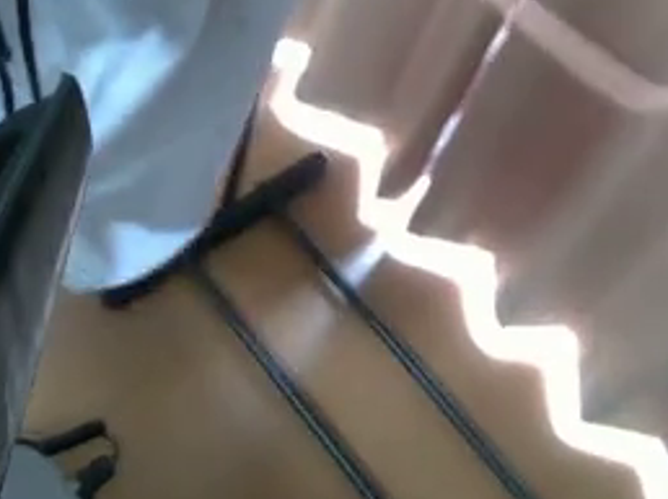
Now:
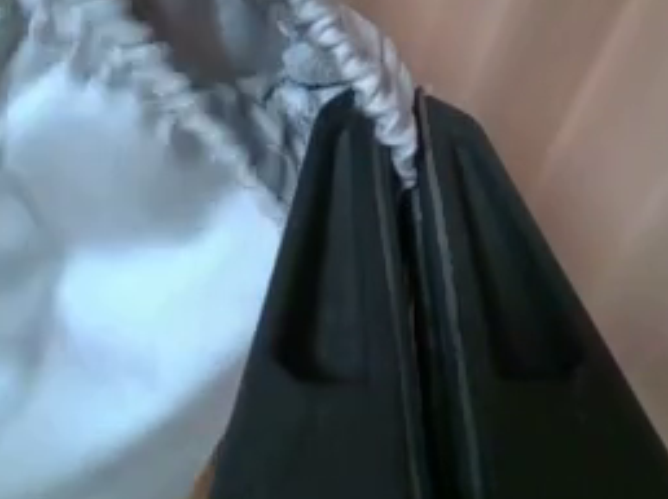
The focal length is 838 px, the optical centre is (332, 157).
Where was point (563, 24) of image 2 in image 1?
out of view
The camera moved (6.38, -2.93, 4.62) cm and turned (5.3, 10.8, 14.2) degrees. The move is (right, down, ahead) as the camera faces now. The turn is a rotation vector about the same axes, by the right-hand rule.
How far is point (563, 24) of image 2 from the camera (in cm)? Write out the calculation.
Match in image 1: out of view, so can't triangulate
Depth by eye ≈ 66.9 cm
